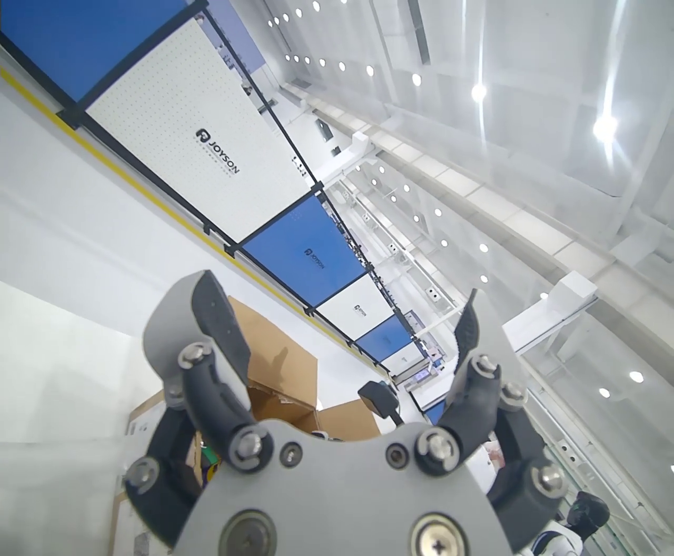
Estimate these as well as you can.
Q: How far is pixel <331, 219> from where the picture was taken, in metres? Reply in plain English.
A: Approximately 2.8 meters.
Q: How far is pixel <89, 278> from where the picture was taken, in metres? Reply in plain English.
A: Approximately 1.1 meters.
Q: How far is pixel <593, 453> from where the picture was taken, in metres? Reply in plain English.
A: Approximately 5.3 meters.
